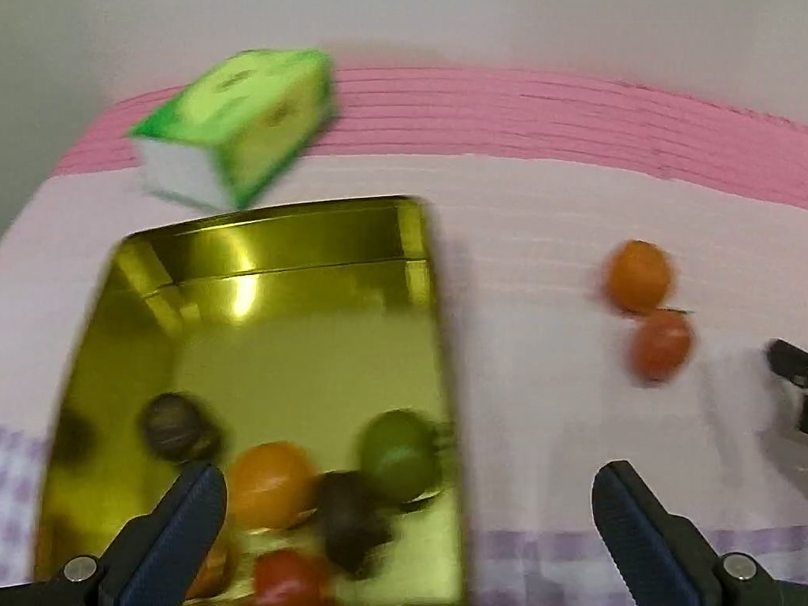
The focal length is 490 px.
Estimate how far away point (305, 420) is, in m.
0.222
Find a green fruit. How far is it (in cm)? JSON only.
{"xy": [401, 465], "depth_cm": 17.8}
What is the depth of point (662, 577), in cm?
7.1
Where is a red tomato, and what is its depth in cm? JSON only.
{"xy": [291, 582], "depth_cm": 15.7}
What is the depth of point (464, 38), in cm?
38.5
